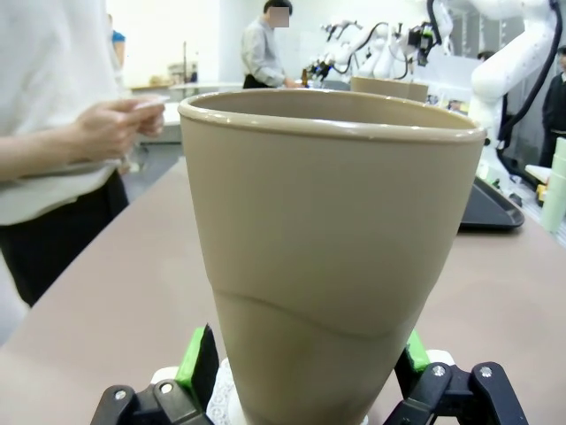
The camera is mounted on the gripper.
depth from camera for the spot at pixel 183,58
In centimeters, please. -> Around 375.8 cm
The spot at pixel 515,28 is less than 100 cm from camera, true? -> No
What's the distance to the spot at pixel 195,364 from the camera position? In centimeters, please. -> Around 10.1 cm
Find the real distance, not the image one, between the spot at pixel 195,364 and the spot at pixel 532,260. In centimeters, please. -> Around 37.6 cm
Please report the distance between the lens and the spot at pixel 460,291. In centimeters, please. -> Around 25.4 cm
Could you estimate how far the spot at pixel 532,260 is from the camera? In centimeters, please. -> Around 29.4 cm
